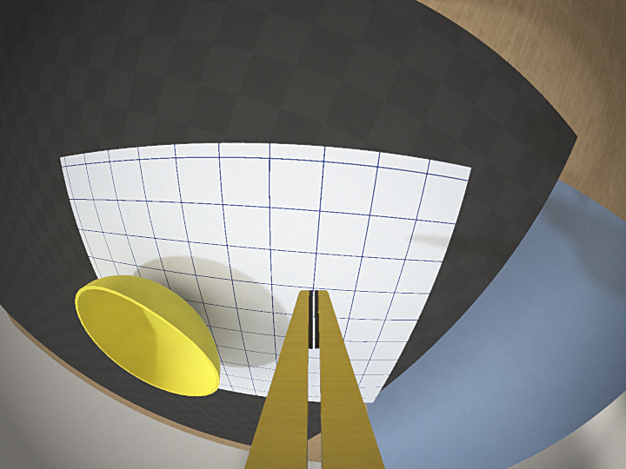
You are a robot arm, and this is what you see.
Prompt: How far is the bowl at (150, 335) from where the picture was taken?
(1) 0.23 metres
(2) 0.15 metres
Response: (1)

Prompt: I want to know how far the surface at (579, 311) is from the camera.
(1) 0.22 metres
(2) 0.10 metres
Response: (1)

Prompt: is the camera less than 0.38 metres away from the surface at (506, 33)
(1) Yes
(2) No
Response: (2)

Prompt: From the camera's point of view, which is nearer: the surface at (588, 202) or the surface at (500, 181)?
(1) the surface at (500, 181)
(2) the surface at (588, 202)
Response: (1)

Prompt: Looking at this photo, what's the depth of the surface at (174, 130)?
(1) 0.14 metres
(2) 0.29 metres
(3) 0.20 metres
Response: (1)

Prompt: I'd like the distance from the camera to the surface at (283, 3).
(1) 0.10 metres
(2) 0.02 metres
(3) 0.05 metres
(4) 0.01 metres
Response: (1)

